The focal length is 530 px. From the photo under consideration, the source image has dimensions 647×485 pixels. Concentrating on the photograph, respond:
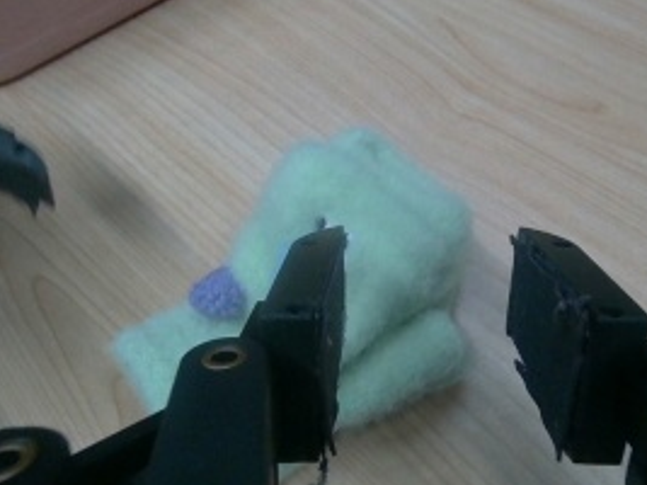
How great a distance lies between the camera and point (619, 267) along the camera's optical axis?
187mm

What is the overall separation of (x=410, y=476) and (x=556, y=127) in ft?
0.526

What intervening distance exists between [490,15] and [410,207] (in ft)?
0.560

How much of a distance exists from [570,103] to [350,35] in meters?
0.117

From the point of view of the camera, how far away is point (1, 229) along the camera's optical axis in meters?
0.234

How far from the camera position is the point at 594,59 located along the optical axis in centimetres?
24.6

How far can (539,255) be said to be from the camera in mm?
80

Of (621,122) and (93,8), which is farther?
(93,8)

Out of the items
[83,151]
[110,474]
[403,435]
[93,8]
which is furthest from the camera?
[93,8]

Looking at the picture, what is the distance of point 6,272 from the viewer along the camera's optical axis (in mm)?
222

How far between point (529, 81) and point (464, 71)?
0.032m

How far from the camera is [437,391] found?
17.2cm

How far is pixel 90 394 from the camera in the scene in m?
0.190

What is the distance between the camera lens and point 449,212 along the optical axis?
0.153 m

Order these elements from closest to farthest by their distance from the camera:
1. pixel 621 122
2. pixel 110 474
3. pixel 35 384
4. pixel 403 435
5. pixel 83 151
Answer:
pixel 110 474 → pixel 403 435 → pixel 35 384 → pixel 621 122 → pixel 83 151

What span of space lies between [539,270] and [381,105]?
181 mm

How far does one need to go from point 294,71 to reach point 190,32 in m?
0.067

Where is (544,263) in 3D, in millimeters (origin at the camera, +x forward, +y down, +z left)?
(79, 3, -34)

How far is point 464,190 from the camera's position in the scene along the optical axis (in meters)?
0.214

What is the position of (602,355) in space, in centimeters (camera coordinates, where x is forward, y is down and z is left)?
(6.5, 1.5, -3.6)

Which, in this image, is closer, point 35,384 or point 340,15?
point 35,384

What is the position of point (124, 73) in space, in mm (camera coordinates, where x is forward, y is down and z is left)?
(278, -85, 100)

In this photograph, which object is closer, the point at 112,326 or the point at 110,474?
the point at 110,474
